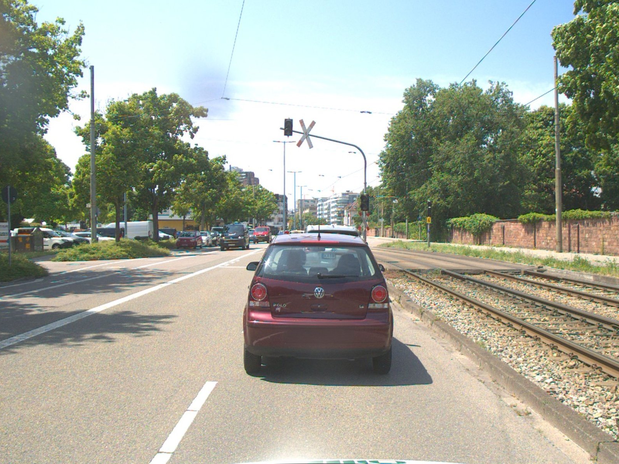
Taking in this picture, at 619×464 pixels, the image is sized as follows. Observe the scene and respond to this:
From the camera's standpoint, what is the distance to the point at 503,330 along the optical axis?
9887mm

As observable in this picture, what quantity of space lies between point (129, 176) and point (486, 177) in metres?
39.7

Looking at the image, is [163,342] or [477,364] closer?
[477,364]

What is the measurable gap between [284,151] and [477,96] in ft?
83.5

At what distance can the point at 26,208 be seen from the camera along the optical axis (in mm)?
75396

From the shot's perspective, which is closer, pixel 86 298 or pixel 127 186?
pixel 86 298

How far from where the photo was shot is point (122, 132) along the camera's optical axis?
4059 centimetres

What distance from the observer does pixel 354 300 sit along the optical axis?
6.29 metres

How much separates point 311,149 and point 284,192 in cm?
3566

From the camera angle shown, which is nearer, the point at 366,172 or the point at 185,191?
the point at 366,172

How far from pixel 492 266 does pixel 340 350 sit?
1943 centimetres

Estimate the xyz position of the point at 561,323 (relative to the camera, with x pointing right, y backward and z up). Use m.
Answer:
(4.35, -10.69, -1.51)

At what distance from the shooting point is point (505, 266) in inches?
951

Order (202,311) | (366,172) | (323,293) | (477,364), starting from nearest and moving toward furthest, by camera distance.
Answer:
(323,293) → (477,364) → (202,311) → (366,172)

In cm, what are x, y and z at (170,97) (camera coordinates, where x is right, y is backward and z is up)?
(-1091, -4903, 1004)

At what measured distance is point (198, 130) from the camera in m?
51.1

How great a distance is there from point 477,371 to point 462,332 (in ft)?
6.14

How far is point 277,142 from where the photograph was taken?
6440cm

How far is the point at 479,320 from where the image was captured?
10944 millimetres

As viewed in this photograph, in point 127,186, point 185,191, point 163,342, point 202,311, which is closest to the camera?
point 163,342

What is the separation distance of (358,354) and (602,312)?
25.0 ft

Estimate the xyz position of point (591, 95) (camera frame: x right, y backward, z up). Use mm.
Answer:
(12184, -26700, 5617)

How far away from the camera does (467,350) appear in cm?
812
